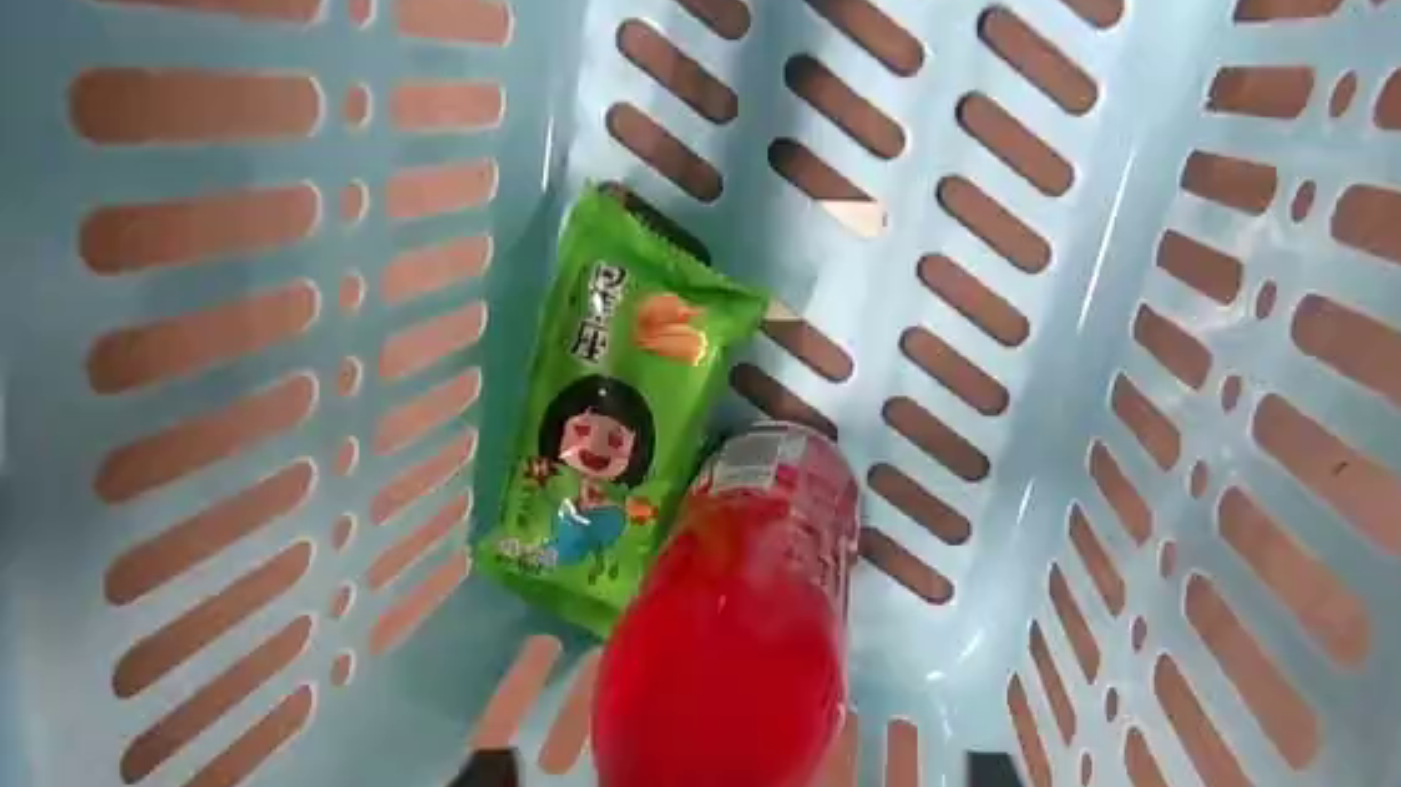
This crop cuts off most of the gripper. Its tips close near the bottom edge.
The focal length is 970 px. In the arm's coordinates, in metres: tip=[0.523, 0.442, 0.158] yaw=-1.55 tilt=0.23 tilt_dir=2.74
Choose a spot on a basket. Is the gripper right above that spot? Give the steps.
Basket: pixel (1150, 175)
Going straight down, the gripper lands at: (766, 700)
Gap right in the picture: about 0.088 m
Gap up in the picture: about 0.085 m
Picture right, in the arm's axes = (cos(yaw), sin(yaw)) = (cos(-1.55), sin(-1.55)) = (0.021, -1.000)
Picture up, in the arm's axes = (-sin(yaw), cos(yaw)) = (1.000, 0.021)
Move = gap right * picture right + gap up * picture up = 0.088 * (0.021, -1.000) + 0.085 * (1.000, 0.021) = (0.087, -0.086) m
Target = tip + move = (0.523, 0.442) + (0.087, -0.086) = (0.610, 0.356) m
Distance to move = sqrt(0.087^2 + (-0.086)^2) = 0.122 m
Lined up (within 0.02 m)? 0.122 >= 0.02, so no
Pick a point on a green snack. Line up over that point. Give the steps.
Green snack: pixel (644, 325)
Going straight down, the gripper lands at: (766, 700)
Gap right in the picture: about -0.044 m
Gap up in the picture: about 0.049 m
Picture right, in the arm's axes = (cos(yaw), sin(yaw)) = (cos(-1.55), sin(-1.55)) = (0.021, -1.000)
Picture up, in the arm's axes = (-sin(yaw), cos(yaw)) = (1.000, 0.021)
Move = gap right * picture right + gap up * picture up = -0.044 * (0.021, -1.000) + 0.049 * (1.000, 0.021) = (0.048, 0.045) m
Target = tip + move = (0.523, 0.442) + (0.048, 0.045) = (0.571, 0.487) m
Distance to move = sqrt(0.048^2 + 0.045^2) = 0.066 m
Lined up before moving (within 0.02 m)? 0.066 >= 0.02, so no
